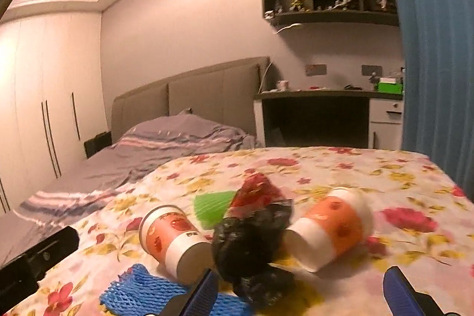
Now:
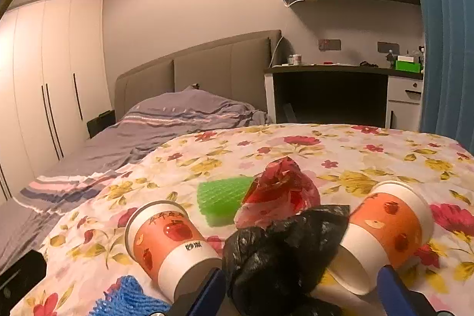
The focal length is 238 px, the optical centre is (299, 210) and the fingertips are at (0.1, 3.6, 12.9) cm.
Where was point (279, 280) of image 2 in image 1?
[248, 249]
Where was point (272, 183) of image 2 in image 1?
[249, 191]
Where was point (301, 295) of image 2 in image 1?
[265, 264]
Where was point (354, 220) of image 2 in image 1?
[306, 214]
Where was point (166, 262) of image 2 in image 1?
[172, 245]
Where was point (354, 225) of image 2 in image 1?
[305, 218]
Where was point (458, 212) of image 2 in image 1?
[411, 214]
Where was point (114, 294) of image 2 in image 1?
[126, 277]
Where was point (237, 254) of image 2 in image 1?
[221, 233]
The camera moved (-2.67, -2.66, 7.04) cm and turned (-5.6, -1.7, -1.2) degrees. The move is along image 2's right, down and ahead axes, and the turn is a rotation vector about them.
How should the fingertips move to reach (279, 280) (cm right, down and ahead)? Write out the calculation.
Match in image 1: (248, 249)
Lens distortion: small
With the camera's turn undone = (248, 249) rotated by (5.6, 1.7, 1.2) degrees = (255, 224)
Disparity in y = 224 - 280 = -56 px
Pixels from centre = 224 - 210 = 14 px
Depth = (focal length * move down - pixels from centre * move ahead) / disparity = (238 * (-2.66) - 14 * 7.04) / (-56) = (-633.08 - 98.56) / (-56) = -731.64 / (-56) = 13.1 cm
Right of the camera = (x - centre x) * depth / focal length = (279 - 299) * 13.1 / 238 = -1.1 cm
Down from the camera = (y - centre y) * depth / focal length = (280 - 210) * 13.1 / 238 = 3.9 cm
Offset = (right, down, depth) - fingertips = (-1.1, 3.9, 13.1) - (0.1, 3.6, 12.9) = (-1.2, 0.3, 0.2) cm
Is that point where the fingertips would close? yes
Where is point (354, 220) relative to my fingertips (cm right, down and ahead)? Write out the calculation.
Match in image 1: (306, 214)
Lens distortion: small
With the camera's turn undone = (306, 214) rotated by (5.6, 1.7, 1.2) degrees = (313, 191)
Disparity in x = 313 - 354 = -41 px
Pixels from centre = 313 - 299 = 14 px
Depth = (focal length * move right - pixels from centre * move ahead) / disparity = (238 * (-2.67) - 14 * 7.04) / (-41) = (-635.46 - 98.56) / (-41) = -734.02 / (-41) = 17.9 cm
Right of the camera = (x - centre x) * depth / focal length = (354 - 299) * 17.9 / 238 = 4.1 cm
Down from the camera = (y - centre y) * depth / focal length = (220 - 210) * 17.9 / 238 = 0.8 cm
Offset = (right, down, depth) - fingertips = (4.1, 0.8, 17.9) - (0.1, 3.6, 12.9) = (4.0, -2.8, 5.0) cm
Is that point where the fingertips would close? no
